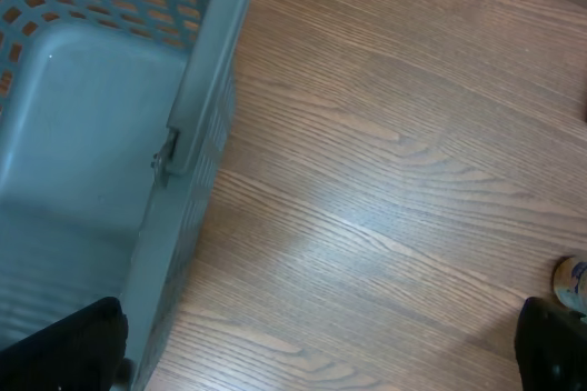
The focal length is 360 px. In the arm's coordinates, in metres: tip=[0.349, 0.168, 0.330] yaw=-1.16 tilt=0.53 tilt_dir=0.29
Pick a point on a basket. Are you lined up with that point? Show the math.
Basket: at (91, 92)
Where the gripper would land: (282, 238)
Error right in the picture ≈ -0.219 m
Error up in the picture ≈ 0.163 m
Picture right, in the arm's axes = (cos(yaw), sin(yaw)) = (cos(-1.16), sin(-1.16)) = (0.399, -0.917)
Picture up, in the arm's axes = (-sin(yaw), cos(yaw)) = (0.917, 0.399)
Move = error right * picture right + error up * picture up = -0.219 * (0.399, -0.917) + 0.163 * (0.917, 0.399) = (0.062, 0.266) m
Goal = tip + move = (0.349, 0.168) + (0.062, 0.266) = (0.411, 0.434) m
Length of the move = sqrt(0.062^2 + 0.266^2) = 0.273 m
Lined up (within 0.02 m)? 0.273 >= 0.02, so no
